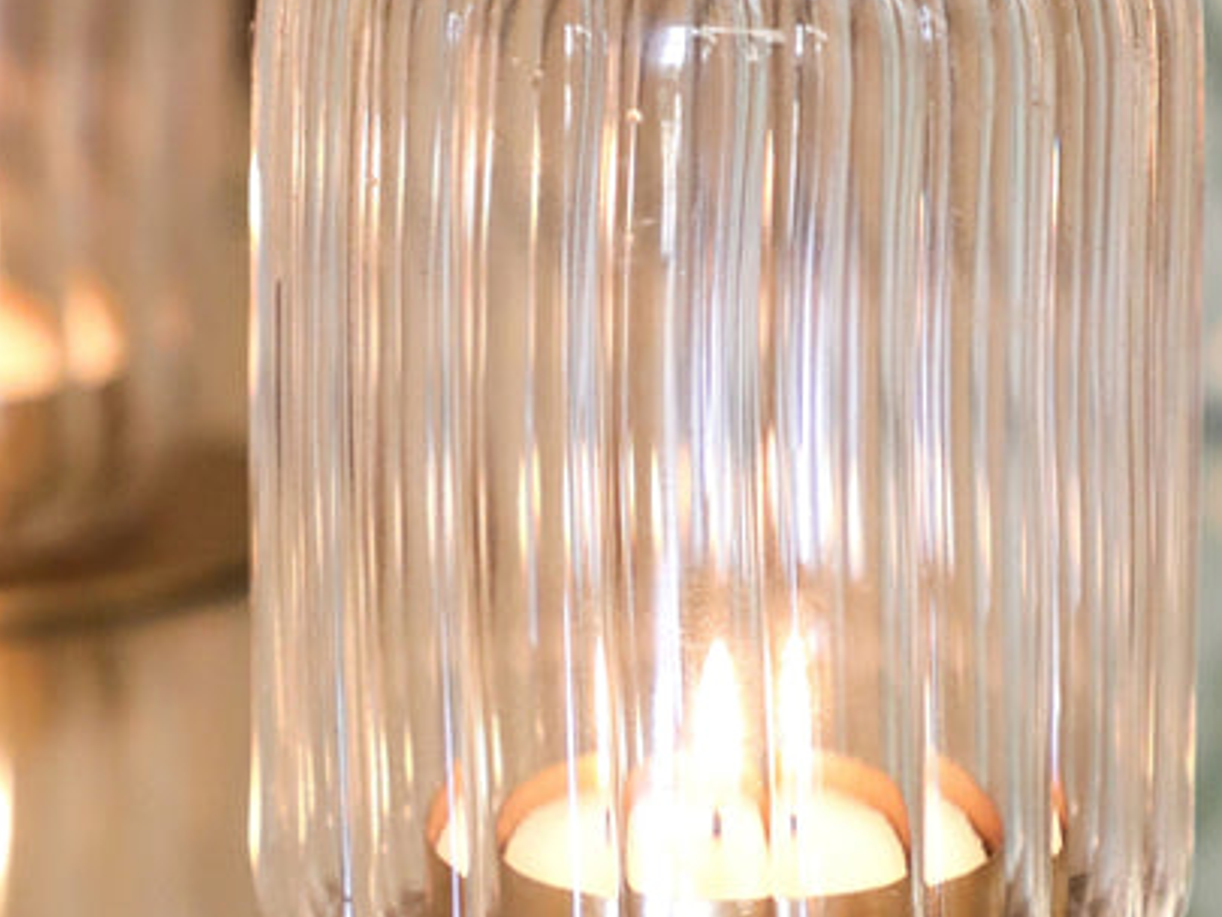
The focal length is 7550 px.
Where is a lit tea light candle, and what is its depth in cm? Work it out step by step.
Pixel: (734, 891)
Opposite edges: (435, 891), (1000, 885)
Span in the image = sqrt((1000 - 435)**2 + (891 - 885)**2) = 565 px
True span ~ 4.0 cm
Depth = focal length * true span / span in the image = 7550 * 4.0 / 565 = 53.5 cm
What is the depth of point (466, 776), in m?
0.55
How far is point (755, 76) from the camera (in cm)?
54.7
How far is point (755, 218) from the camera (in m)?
0.55
